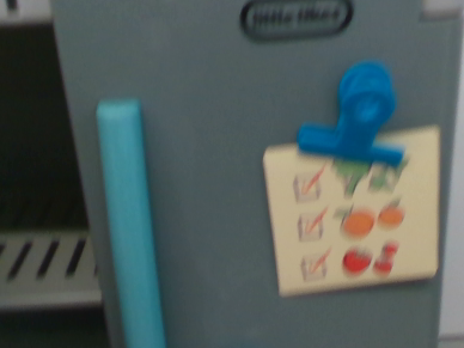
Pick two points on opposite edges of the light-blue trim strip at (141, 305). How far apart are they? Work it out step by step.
Real size ≈ 1.8 cm
Endpoints: (121, 308), (159, 303)
Size in the image = √((159 − 121)² + (308 − 303)²) = 38 px
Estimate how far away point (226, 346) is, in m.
0.383
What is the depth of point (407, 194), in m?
0.346
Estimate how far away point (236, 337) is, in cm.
38.1
